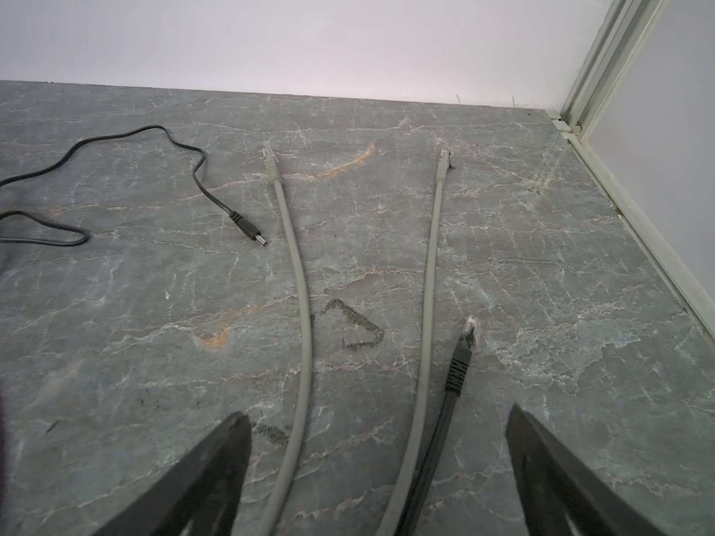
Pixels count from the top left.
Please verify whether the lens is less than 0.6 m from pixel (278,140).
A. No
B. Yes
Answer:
B
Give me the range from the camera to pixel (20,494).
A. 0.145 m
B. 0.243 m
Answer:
A
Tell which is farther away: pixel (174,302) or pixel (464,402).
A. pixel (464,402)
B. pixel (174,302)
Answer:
B
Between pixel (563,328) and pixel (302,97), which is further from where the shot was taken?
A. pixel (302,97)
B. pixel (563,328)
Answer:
A
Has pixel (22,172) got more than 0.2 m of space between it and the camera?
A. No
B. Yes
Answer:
B
